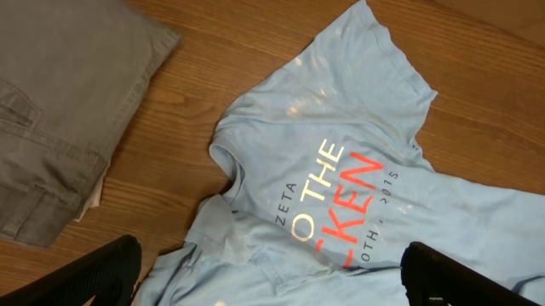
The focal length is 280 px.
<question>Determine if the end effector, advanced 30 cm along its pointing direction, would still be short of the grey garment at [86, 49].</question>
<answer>No.</answer>
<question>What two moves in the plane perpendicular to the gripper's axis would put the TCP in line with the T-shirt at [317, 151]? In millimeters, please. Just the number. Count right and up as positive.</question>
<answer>[+60, -93]</answer>
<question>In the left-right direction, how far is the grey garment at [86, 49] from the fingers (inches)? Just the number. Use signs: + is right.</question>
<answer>-7.1</answer>
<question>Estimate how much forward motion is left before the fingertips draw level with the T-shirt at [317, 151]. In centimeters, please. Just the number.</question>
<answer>27.3</answer>
